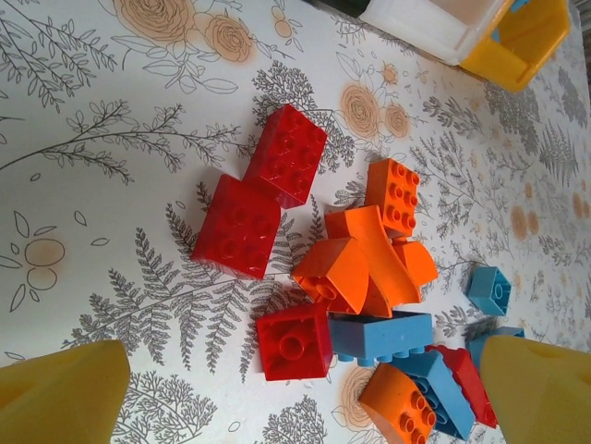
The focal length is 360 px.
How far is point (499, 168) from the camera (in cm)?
39.1
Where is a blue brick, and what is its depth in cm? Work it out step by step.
Pixel: (366, 338)
Edge pixels: (380, 318), (383, 362)
Span in pixels = sqrt((383 - 380)^2 + (362 - 318)^2) = 44 px
Physical span: about 2.6 cm
Depth = focal length * physical span / span in pixels = 360 * 2.6 / 44 = 21.3 cm
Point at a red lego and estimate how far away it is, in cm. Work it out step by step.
Pixel: (286, 159)
Edge pixels: (271, 197), (305, 116)
Span in pixels = sqrt((305 - 271)^2 + (197 - 116)^2) = 88 px
Physical span: about 4.8 cm
Depth = focal length * physical span / span in pixels = 360 * 4.8 / 88 = 19.6 cm
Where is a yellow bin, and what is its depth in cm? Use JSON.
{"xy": [532, 31], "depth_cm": 35.9}
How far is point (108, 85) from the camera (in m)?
0.16
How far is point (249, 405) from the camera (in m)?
0.18
